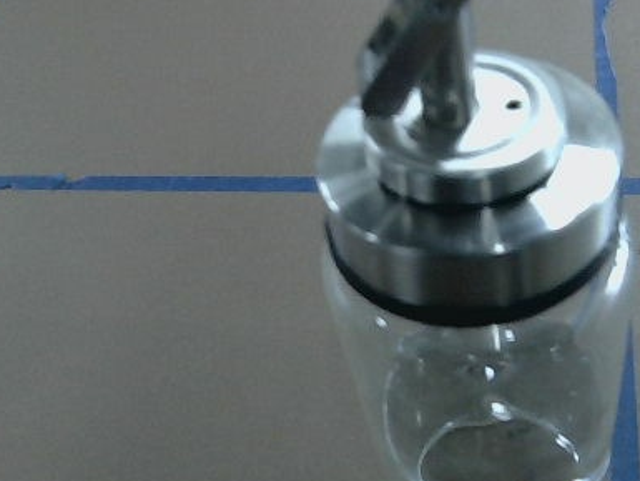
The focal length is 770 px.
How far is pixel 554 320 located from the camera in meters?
0.135

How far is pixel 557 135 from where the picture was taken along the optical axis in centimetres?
12.1

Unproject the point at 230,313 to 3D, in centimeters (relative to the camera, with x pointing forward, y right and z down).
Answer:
(32.6, -3.7, 3.1)

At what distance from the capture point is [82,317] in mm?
342

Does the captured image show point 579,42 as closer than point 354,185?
No

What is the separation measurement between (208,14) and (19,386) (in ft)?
0.852

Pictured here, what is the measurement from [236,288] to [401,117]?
8.58 inches

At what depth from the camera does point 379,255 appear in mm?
125

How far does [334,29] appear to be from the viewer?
449 mm

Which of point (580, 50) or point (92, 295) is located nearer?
point (92, 295)

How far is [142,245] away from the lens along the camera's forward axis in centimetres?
36.3

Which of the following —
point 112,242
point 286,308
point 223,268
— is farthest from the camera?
point 112,242

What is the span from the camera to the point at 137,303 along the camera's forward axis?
1.117 feet

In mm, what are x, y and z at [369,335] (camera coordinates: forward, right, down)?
(145, 9, 18)

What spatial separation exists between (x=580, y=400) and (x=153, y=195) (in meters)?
0.268

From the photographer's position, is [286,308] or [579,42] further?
[579,42]

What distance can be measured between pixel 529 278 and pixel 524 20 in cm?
33.4

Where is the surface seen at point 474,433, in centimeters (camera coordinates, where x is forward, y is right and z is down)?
(15.8, 3.2, 4.0)

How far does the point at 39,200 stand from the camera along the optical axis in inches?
15.67

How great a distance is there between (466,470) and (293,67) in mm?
307

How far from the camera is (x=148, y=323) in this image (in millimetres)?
331

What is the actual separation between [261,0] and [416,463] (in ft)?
1.228

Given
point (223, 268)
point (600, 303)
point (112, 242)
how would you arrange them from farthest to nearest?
point (112, 242), point (223, 268), point (600, 303)
